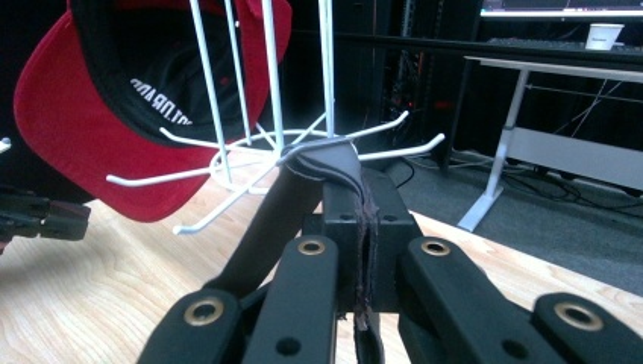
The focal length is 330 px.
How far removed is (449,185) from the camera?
1.800m

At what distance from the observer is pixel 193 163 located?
0.317 m

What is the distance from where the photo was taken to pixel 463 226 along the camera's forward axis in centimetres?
142.7

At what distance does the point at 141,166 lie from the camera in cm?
31.2

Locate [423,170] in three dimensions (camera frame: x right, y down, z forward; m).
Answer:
(0.609, -0.064, 1.954)

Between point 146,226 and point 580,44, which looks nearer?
point 146,226

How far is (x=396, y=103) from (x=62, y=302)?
184.8 centimetres

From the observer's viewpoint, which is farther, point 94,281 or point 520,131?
point 520,131

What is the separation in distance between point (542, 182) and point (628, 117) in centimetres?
51.5

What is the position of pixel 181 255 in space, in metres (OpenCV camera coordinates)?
(-0.187, 0.099, 0.439)

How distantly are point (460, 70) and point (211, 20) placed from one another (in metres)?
1.588

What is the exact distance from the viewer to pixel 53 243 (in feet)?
1.507

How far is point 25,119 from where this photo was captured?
27.3cm

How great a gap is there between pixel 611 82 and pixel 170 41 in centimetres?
175.9

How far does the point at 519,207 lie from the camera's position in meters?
1.610

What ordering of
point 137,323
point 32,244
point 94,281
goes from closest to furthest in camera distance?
point 137,323
point 94,281
point 32,244

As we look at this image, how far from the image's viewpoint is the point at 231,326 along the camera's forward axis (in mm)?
53
